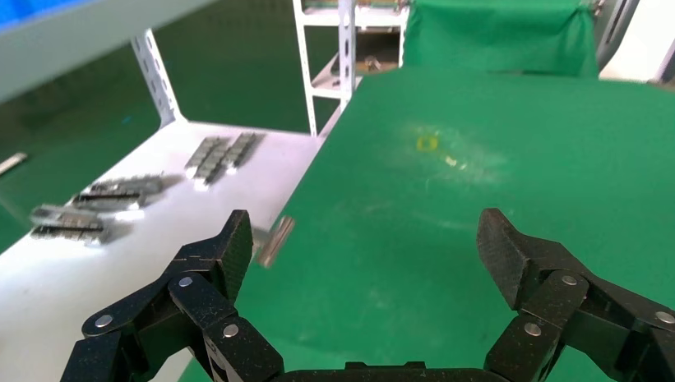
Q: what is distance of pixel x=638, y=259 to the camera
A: 36.7cm
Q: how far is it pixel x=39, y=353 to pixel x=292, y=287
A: 33.8cm
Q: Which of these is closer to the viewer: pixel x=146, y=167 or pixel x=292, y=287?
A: pixel x=292, y=287
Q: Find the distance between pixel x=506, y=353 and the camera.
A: 7.8cm
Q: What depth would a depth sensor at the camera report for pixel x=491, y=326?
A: 32.0cm
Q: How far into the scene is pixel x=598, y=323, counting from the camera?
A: 9.6cm
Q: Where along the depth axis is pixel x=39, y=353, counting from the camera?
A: 42.9cm
